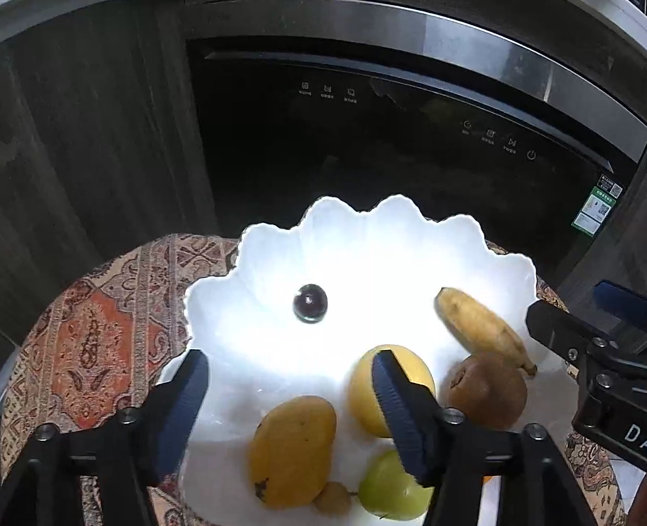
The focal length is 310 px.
Q: i need the depth for the white plate located at column 395, row 220
Report lengths in centimeters.
A: Roughly 24.9 cm.
Q: Does the banana located at column 483, row 329 lie farther from the camera than the kiwi located at column 488, row 392?
A: Yes.
Q: Estimate depth: the plum located at column 310, row 304. Report lengths in centimeters.
A: Roughly 22.4 cm.
Q: How far does the camera sit from the spot at pixel column 258, row 297 in centimeters?
A: Roughly 21.3 cm.
Q: Depth estimate for the spot at pixel column 72, row 170, please. Report lengths in centimeters.
A: Roughly 26.7 cm.
Q: Ranking the spot at pixel column 435, row 306 and the spot at pixel column 349, row 485 by distance from the camera, which comes out farther?
A: The spot at pixel column 435, row 306.
Q: Depth-wise, the spot at pixel column 473, row 203 or the spot at pixel column 449, row 251: which comes first?
A: The spot at pixel column 449, row 251.
Q: Along the viewing direction, how far away is the spot at pixel column 349, row 185 in centimeters?
A: Roughly 41.2 cm.
